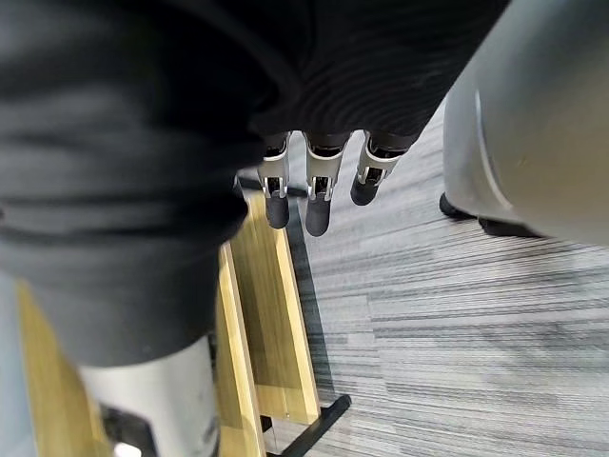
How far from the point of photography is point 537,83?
0.384ft

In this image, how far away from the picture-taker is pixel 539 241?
1.494 feet

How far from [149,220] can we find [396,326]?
0.631 metres

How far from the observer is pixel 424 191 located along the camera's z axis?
1.813 ft

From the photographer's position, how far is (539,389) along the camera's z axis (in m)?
0.460

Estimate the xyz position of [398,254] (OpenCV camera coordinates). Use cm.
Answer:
(21.1, 2.9, 59.2)

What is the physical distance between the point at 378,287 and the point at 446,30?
2.005ft

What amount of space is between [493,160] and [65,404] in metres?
0.651

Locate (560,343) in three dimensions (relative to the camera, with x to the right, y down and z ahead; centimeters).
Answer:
(41.7, 16.1, 44.3)

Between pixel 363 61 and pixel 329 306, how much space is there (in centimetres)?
68.1

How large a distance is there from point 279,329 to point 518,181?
1.917 feet

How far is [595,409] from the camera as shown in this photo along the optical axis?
41.7 cm

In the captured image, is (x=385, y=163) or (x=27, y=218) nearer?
(x=27, y=218)

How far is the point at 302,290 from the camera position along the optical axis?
0.750 metres

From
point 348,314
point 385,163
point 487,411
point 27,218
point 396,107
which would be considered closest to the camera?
point 27,218

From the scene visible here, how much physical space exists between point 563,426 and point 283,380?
505 millimetres

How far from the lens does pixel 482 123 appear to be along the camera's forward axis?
0.160 metres

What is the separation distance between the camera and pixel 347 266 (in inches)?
26.20

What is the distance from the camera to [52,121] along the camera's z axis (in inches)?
1.32

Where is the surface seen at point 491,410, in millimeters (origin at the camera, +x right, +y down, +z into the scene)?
(346, 301, 503)

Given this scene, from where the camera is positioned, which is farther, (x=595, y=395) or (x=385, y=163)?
(x=595, y=395)

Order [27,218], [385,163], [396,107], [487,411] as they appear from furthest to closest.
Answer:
[487,411] > [385,163] > [396,107] > [27,218]

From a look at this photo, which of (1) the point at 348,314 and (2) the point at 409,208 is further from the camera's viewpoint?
(1) the point at 348,314
